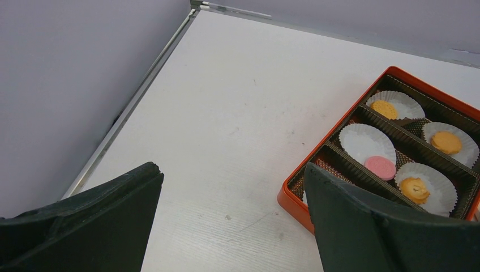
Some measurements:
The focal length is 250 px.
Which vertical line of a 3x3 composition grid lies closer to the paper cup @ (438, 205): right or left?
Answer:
right
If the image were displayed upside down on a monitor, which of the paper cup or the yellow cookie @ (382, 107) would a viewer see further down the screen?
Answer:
the yellow cookie
